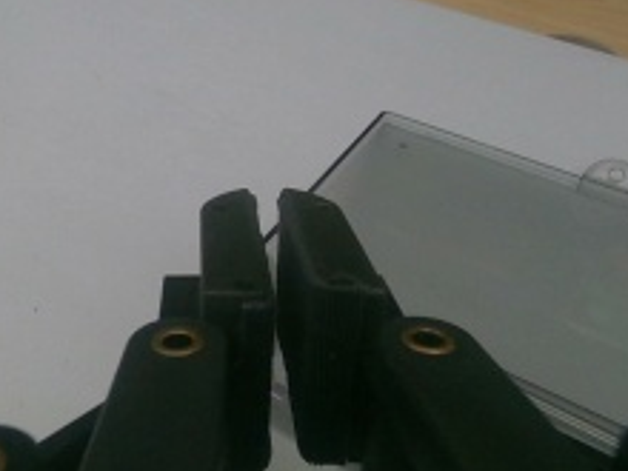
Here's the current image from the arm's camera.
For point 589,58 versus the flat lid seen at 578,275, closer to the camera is the flat lid seen at 578,275.
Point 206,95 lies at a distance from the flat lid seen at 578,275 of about 17 cm.
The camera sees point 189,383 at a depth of 6 cm.
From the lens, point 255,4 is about 33 cm away.
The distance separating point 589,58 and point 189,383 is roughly 30 cm.
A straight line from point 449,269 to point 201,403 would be 18 cm long.
